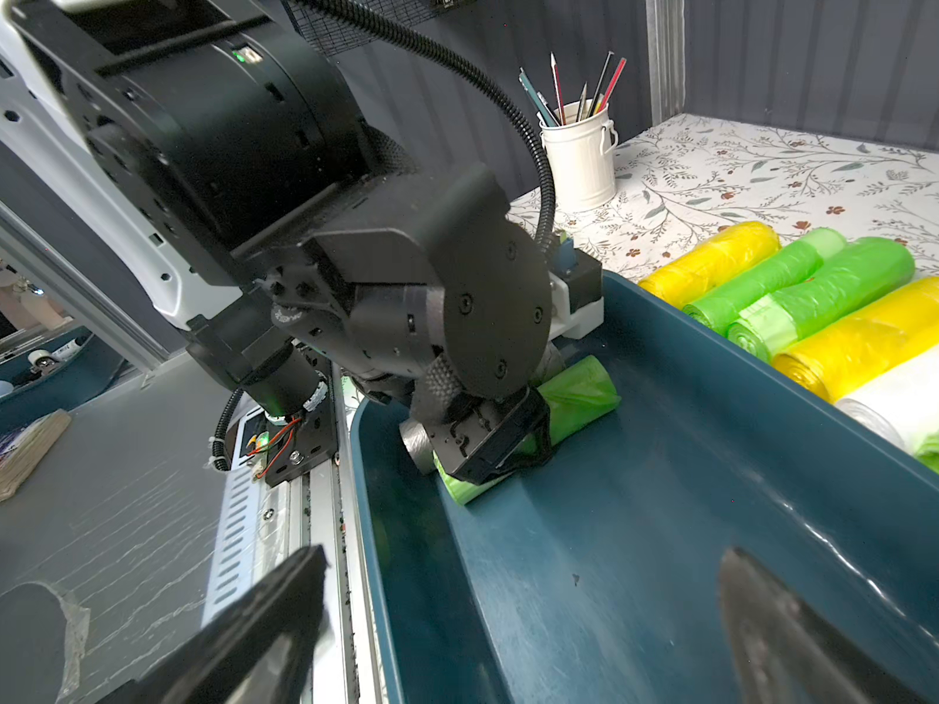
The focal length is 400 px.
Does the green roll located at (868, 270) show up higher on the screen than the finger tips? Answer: Yes.
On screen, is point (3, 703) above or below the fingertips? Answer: In the image, point (3, 703) is below the fingertips.
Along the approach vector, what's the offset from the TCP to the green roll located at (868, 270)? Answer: Approx. 23.7 cm.
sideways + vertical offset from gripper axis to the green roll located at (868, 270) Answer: About 26.4 cm right and 0.0 cm up.
